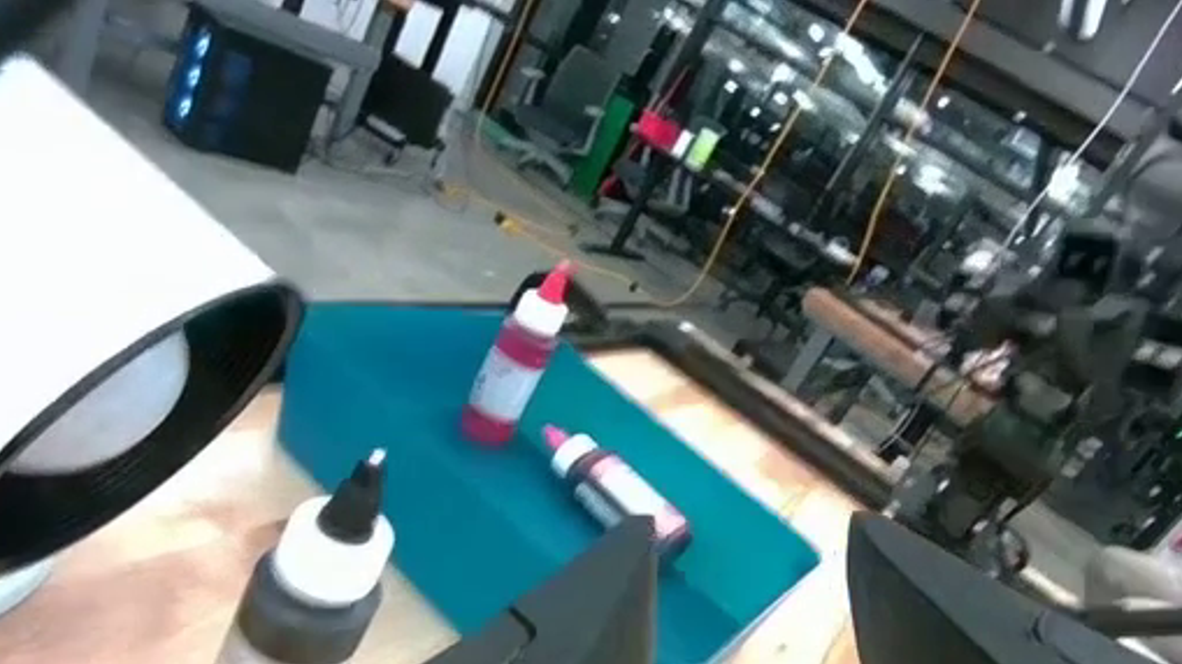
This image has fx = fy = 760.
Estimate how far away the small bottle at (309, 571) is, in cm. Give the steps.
Actual size ≈ 3.1 cm
Endpoints: (268, 554), (379, 601)
Size in the image = sqrt((379 - 268)^2 + (601 - 554)^2) = 121 px
Depth = focal length * actual size / size in the image = 760 * 3.1 / 121 = 19.5 cm
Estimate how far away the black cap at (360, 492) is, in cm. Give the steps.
Actual size ≈ 2.7 cm
Endpoints: (337, 540), (383, 449)
Size in the image = sqrt((383 - 337)^2 + (540 - 449)^2) = 102 px
Depth = focal length * actual size / size in the image = 760 * 2.7 / 102 = 20.1 cm
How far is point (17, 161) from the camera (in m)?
0.171
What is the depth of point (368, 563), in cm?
20.1
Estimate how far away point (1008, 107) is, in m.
3.911
